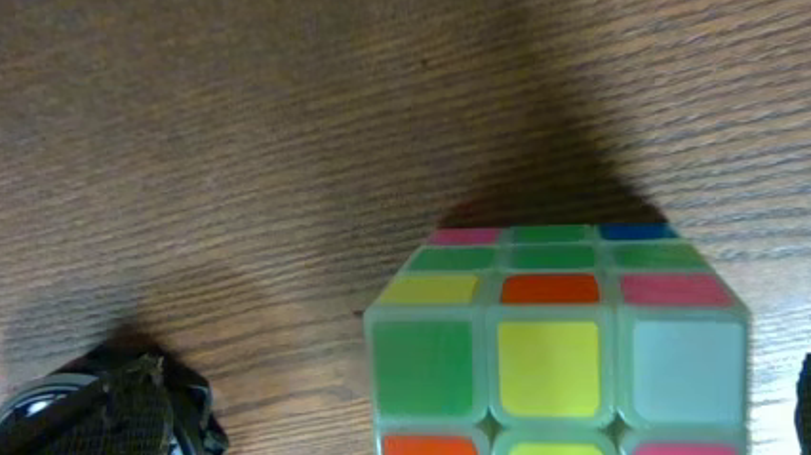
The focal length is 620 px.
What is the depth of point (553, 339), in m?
0.089
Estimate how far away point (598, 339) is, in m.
0.088
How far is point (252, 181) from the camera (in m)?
0.153
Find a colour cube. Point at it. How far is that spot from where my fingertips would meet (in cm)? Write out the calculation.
Where the fingertips would meet: pixel (465, 394), depth ~ 9.5 cm
Colour cube: pixel (558, 330), depth ~ 8.9 cm
Forward = object depth - fingertip depth = 8.9 - 9.5 = -0.6 cm
Right of the fingertips ~ 1.3 cm
Down from the fingertips ~ -1.1 cm
Distance = sqrt(forward**2 + right**2 + down**2) = sqrt((-0.6)**2 + 1.3**2 + (-1.1)**2) = 1.8 cm
